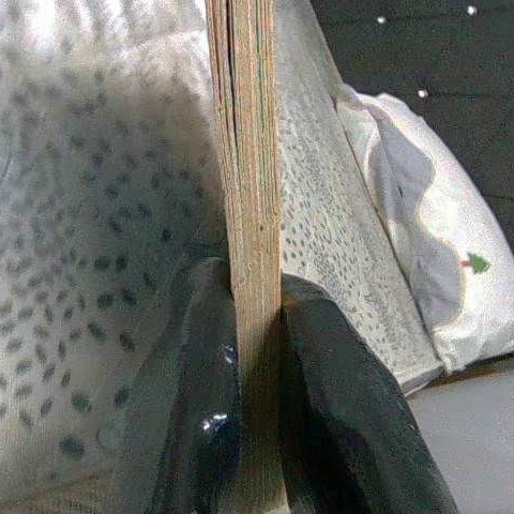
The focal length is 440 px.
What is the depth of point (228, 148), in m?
0.075
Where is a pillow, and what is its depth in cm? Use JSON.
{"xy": [480, 311], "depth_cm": 79.0}
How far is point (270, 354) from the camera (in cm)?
7.7
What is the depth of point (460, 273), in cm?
80.6
